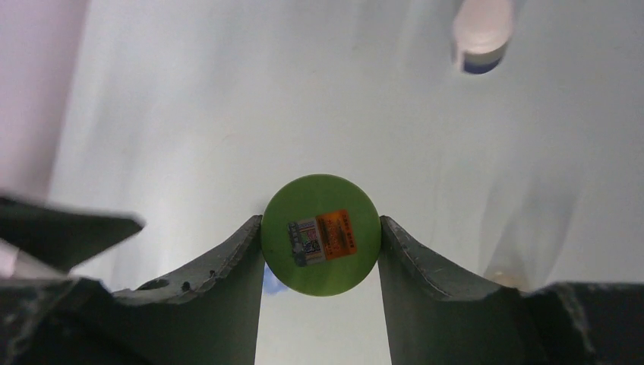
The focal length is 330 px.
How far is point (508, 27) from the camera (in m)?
0.269
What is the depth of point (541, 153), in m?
0.322
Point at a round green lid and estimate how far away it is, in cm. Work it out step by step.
Location: (320, 220)
Edge pixels: (320, 174), (320, 296)
Size in the image = 296 - 174 = 122 px
True size: about 4.8 cm
Distance = focal length * true size / size in the image = 330 * 4.8 / 122 = 13.0 cm
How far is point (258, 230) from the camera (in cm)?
12.6
